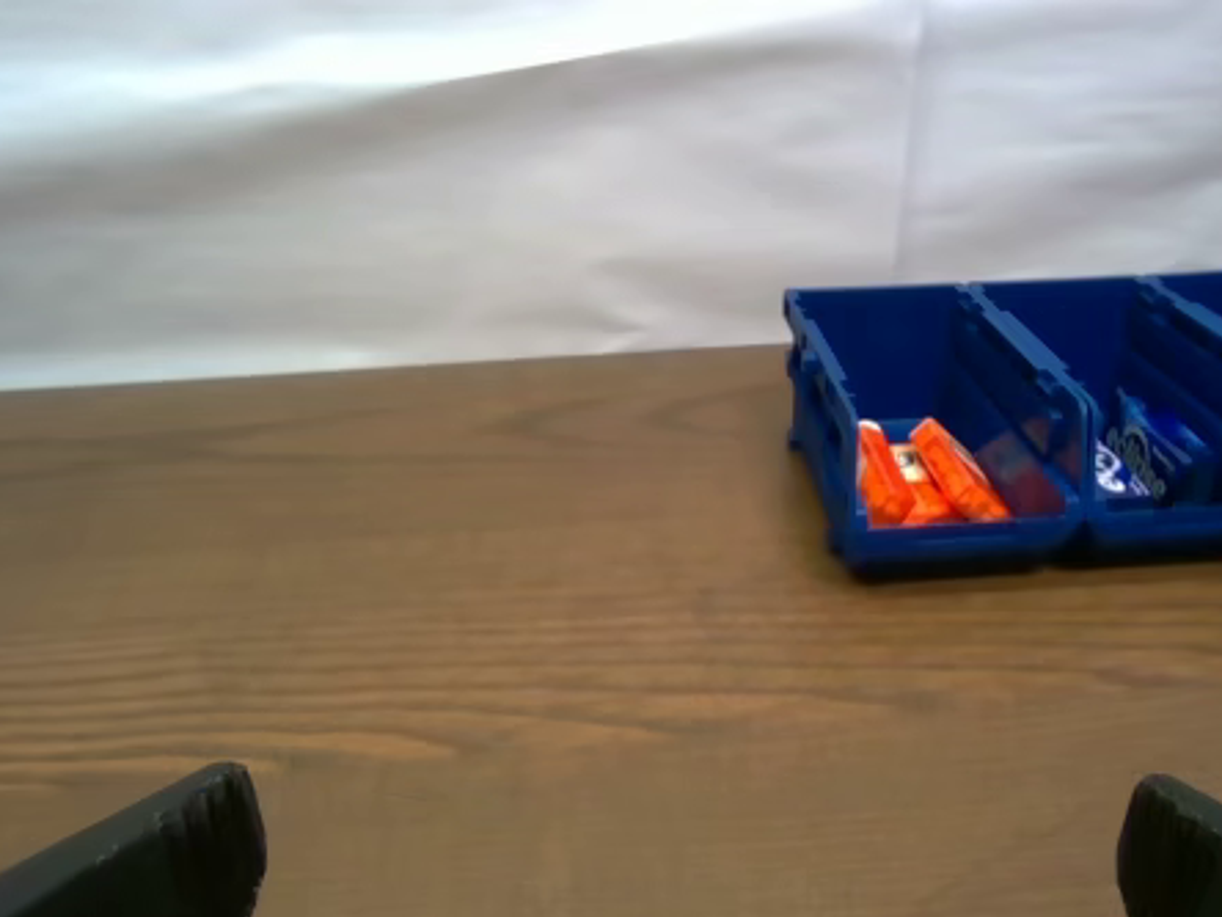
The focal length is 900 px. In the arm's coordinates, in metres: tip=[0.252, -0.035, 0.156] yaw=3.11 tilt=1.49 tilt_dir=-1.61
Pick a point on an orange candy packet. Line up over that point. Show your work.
Orange candy packet: pixel (956, 472)
Going straight down, the gripper lands: below the image
Gap right in the image ~ 0.112 m
Gap up in the image ~ 0.304 m
Image right, in the arm's axes = (cos(yaw), sin(yaw)) = (cos(3.11), sin(3.11)) = (-1.000, 0.032)
Image up, in the arm's axes = (-sin(yaw), cos(yaw)) = (-0.032, -1.000)
Move = gap right * image right + gap up * image up = 0.112 * (-1.000, 0.032) + 0.304 * (-0.032, -1.000) = (-0.122, -0.300) m
New position = tip + move = (0.252, -0.035) + (-0.122, -0.300) = (0.130, -0.335) m
Length of the move = sqrt((-0.122)**2 + (-0.300)**2) = 0.324 m
Already lined up (within 0.02 m)? 0.324 >= 0.02, so no
